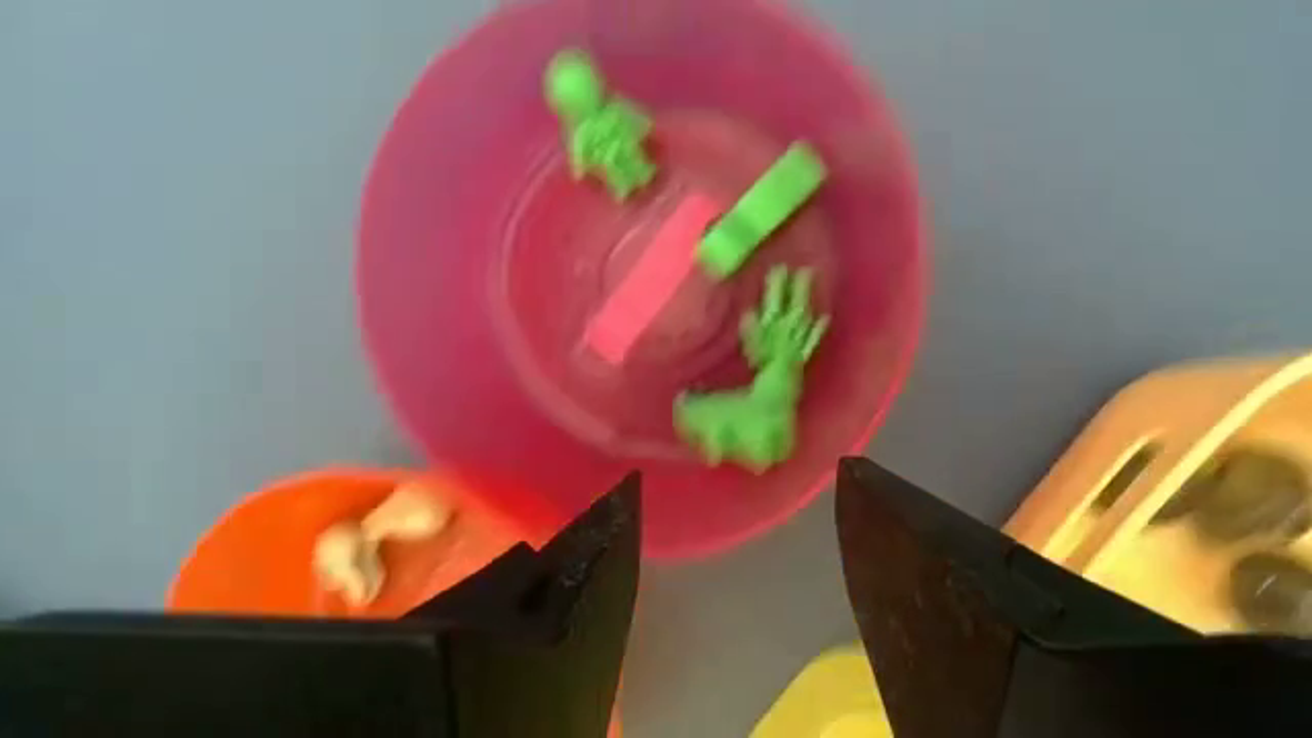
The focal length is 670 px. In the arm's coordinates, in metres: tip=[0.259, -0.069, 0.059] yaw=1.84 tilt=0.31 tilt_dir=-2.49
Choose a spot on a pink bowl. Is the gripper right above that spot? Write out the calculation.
Pink bowl: at (726, 58)
Going straight down, the gripper lands at: (729, 448)
Error right in the image ≈ 0.000 m
Error up in the image ≈ 0.086 m
Image right, in the arm's axes = (cos(yaw), sin(yaw)) = (cos(1.84), sin(1.84)) = (-0.266, 0.964)
Image up, in the arm's axes = (-sin(yaw), cos(yaw)) = (-0.964, -0.266)
Move = error right · image right + error up · image up = 0.000 · (-0.266, 0.964) + 0.086 · (-0.964, -0.266) = (-0.083, -0.023) m
New position = tip + move = (0.259, -0.069) + (-0.083, -0.023) = (0.176, -0.092) m
Length of the move = √((-0.083)² + (-0.023)²) = 0.086 m
Lined up (within 0.02 m)? 0.086 ≥ 0.02, so no
